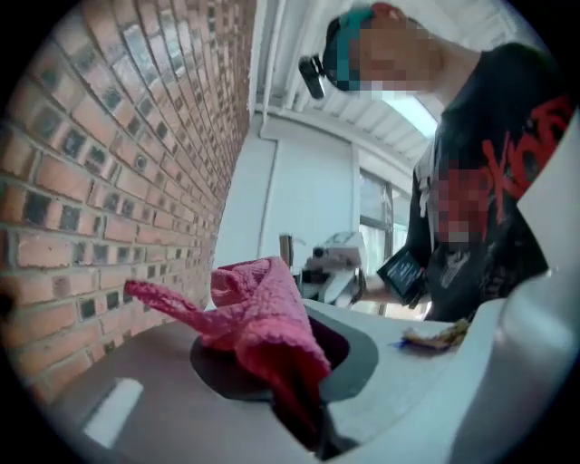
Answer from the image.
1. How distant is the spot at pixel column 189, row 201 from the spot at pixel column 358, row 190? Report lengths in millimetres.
1664 mm.
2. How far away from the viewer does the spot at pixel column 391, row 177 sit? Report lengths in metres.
2.080 m.
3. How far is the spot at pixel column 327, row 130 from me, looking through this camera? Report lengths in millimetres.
1525 mm.
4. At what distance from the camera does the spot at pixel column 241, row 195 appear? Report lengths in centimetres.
123.4 cm.
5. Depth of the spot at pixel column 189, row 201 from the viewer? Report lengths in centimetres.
57.1 cm.
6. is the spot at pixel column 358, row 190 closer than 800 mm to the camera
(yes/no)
No.
